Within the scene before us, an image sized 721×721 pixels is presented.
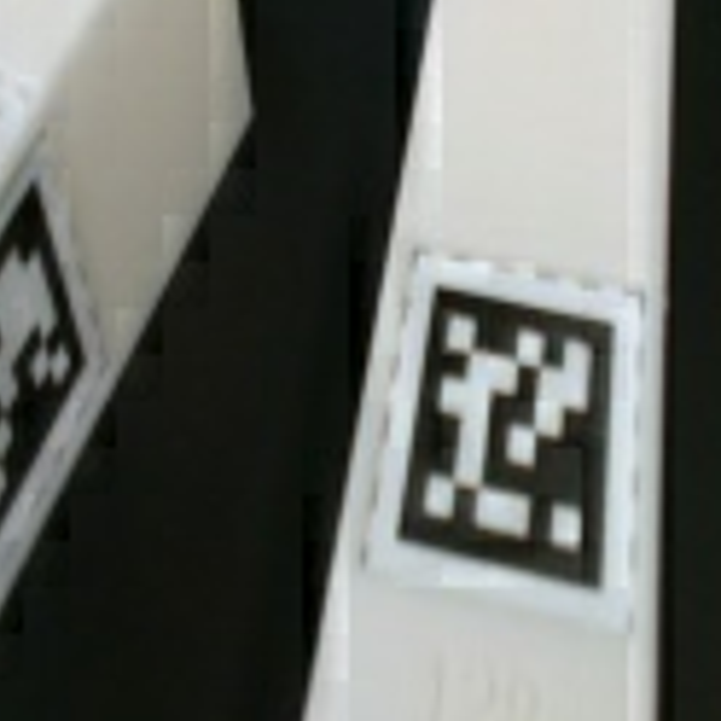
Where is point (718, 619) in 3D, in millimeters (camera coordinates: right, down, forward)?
(46, 19, 115)

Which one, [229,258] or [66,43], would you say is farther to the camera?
[229,258]

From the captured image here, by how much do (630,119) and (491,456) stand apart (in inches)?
1.37

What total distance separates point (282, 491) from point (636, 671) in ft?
0.201

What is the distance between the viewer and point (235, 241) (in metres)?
0.150

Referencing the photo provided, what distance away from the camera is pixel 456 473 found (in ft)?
0.298

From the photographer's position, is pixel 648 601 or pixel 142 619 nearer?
pixel 648 601

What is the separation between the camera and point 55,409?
128 mm

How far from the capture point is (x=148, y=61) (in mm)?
134

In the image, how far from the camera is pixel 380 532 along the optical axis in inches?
3.49

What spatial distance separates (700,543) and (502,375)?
41 mm

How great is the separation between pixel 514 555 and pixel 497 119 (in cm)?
3.7

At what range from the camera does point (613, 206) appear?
0.104 meters

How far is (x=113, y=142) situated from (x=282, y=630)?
4.4cm

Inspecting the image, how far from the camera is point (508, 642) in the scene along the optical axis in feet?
0.270

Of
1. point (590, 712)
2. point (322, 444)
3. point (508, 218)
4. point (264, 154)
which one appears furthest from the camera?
point (264, 154)

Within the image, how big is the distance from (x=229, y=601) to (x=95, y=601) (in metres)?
0.018

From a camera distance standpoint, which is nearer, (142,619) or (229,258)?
(142,619)

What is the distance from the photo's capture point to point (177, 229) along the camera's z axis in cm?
14.6

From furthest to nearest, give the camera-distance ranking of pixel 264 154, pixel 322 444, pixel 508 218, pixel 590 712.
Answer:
pixel 264 154 → pixel 322 444 → pixel 508 218 → pixel 590 712

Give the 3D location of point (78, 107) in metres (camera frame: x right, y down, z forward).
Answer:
(-0.036, -0.018, 0.123)

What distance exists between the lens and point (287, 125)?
0.523 ft

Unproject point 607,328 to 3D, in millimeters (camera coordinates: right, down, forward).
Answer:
(26, -2, 97)
